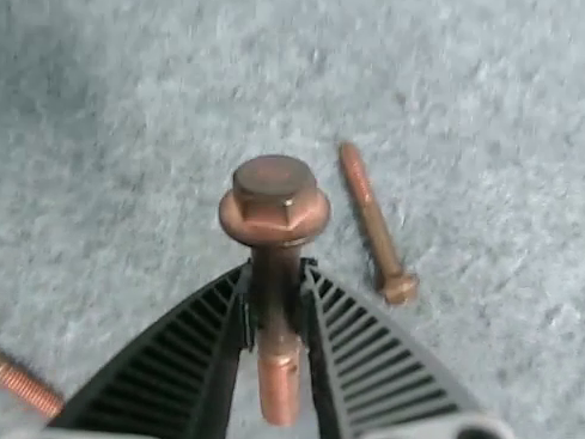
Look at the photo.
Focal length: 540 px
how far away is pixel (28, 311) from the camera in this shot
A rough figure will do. About 224 mm
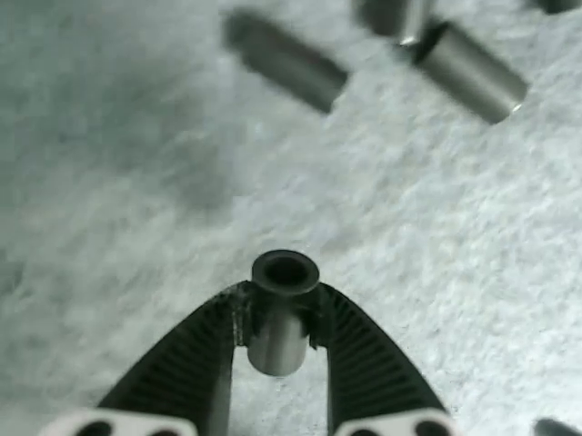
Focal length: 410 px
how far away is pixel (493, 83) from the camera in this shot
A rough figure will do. About 129 mm
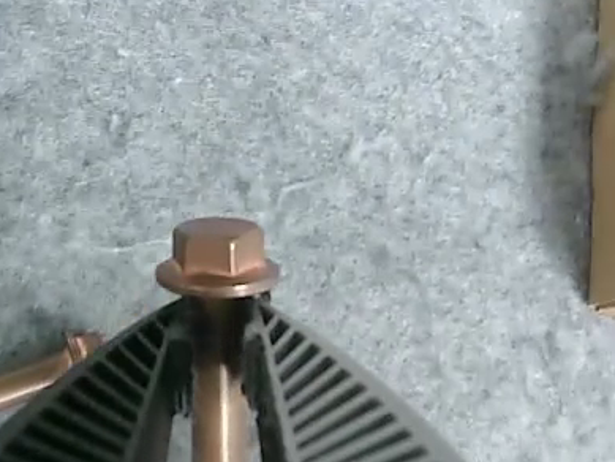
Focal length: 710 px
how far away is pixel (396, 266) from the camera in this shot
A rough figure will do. About 249 mm
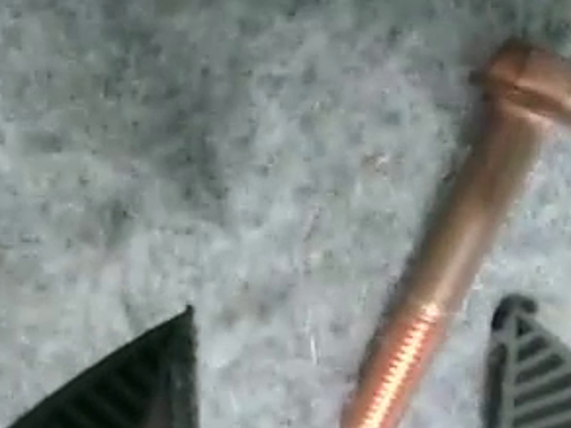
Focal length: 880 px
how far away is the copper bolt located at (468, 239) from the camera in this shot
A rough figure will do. About 149 mm
